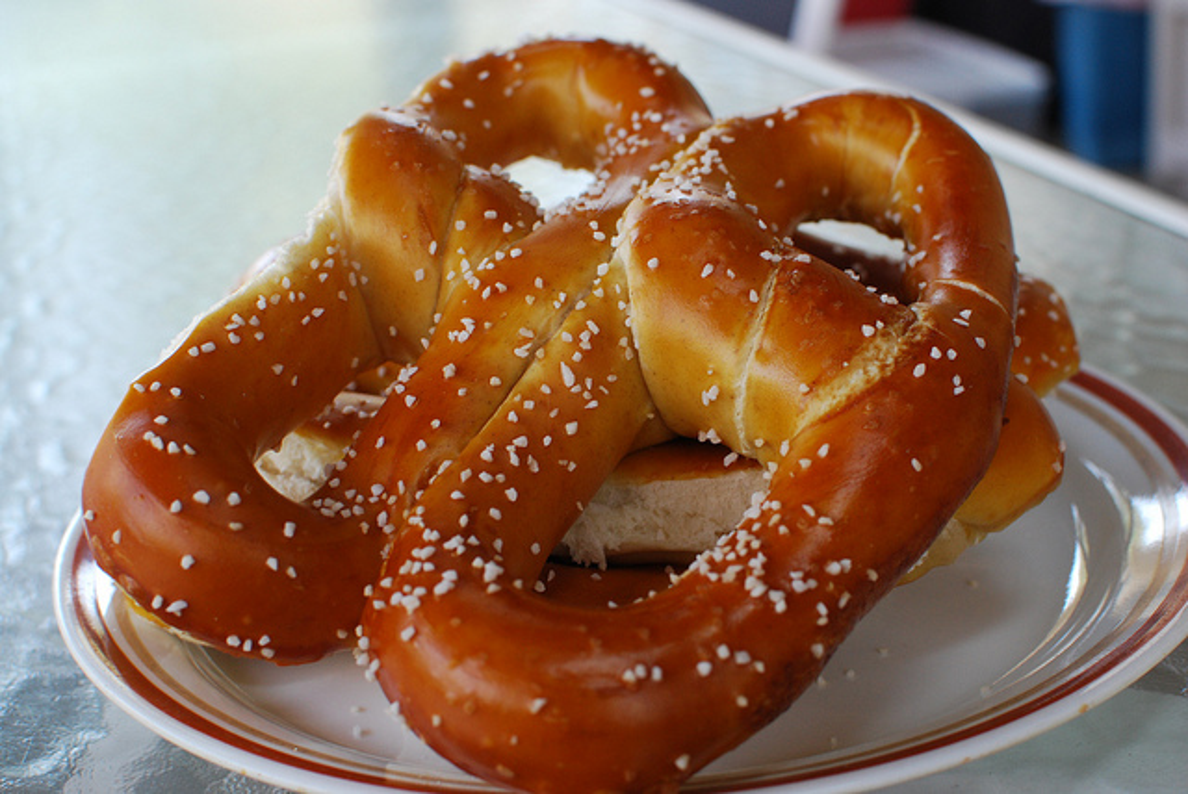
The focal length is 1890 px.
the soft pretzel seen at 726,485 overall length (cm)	13.6
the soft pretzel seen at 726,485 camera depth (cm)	32.3
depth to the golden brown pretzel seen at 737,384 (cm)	30.6
